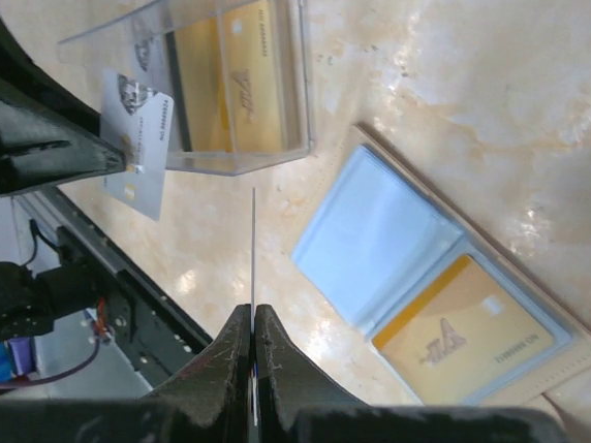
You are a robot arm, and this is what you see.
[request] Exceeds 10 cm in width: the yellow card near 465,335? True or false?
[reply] False.
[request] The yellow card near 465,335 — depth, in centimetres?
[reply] Depth: 22.6 cm.
